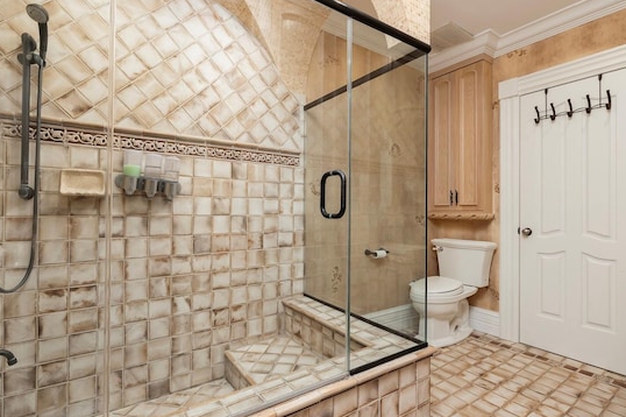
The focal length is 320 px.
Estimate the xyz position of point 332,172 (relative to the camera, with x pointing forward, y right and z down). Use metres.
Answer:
(1.70, 0.10, -0.19)

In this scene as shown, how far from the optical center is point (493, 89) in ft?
8.77

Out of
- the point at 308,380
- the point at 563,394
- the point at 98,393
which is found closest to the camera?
the point at 308,380

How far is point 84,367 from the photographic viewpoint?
4.88ft

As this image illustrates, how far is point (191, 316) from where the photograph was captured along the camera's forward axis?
5.92ft

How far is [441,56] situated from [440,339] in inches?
95.5

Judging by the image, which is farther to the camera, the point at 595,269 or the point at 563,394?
the point at 595,269

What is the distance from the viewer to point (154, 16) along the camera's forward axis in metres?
1.70

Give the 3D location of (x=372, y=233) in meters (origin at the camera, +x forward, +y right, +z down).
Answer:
(1.70, 0.32, 0.13)

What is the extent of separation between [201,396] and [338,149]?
1503 millimetres

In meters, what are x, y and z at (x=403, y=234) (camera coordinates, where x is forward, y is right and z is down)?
(1.72, 0.49, 0.14)

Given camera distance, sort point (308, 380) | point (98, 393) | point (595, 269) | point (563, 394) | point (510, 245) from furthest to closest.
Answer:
point (510, 245), point (595, 269), point (563, 394), point (98, 393), point (308, 380)

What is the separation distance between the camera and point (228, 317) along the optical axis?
1.93 metres

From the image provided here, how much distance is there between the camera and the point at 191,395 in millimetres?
1709

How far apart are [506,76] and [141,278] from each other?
300cm

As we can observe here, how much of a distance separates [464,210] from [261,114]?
6.14 ft

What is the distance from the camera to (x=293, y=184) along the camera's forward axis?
7.26 ft

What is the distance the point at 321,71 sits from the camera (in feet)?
6.49

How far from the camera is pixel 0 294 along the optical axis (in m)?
1.32

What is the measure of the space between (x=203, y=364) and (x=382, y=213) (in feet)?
4.26

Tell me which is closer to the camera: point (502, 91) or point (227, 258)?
point (227, 258)

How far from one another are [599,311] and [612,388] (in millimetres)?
477

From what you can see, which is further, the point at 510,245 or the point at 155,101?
the point at 510,245
